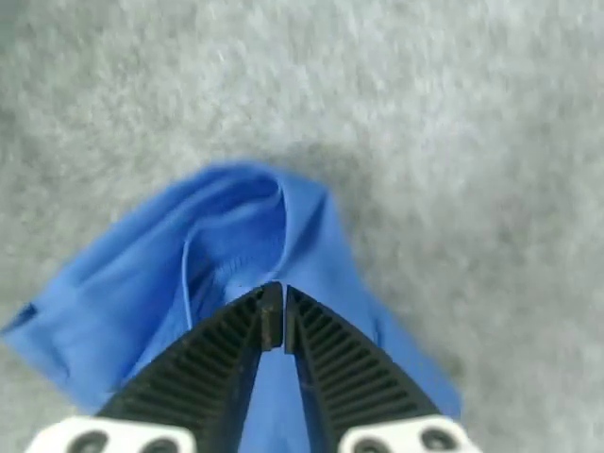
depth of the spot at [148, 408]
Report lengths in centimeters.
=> ~8.1 centimeters
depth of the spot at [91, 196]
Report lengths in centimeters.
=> ~18.5 centimeters
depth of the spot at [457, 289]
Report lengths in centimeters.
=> ~21.1 centimeters
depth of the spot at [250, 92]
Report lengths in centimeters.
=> ~17.8 centimeters
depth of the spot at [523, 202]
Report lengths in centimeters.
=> ~20.1 centimeters
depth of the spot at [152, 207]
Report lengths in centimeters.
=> ~17.0 centimeters
